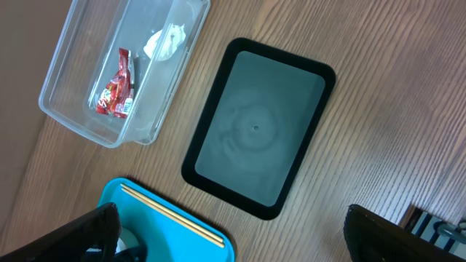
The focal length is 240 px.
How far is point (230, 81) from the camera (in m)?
0.44
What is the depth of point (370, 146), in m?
0.39
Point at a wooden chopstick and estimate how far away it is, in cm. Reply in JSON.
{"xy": [178, 218], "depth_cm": 46.0}
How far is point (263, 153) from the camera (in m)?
0.43
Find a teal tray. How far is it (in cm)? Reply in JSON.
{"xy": [175, 244], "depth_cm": 46.8}
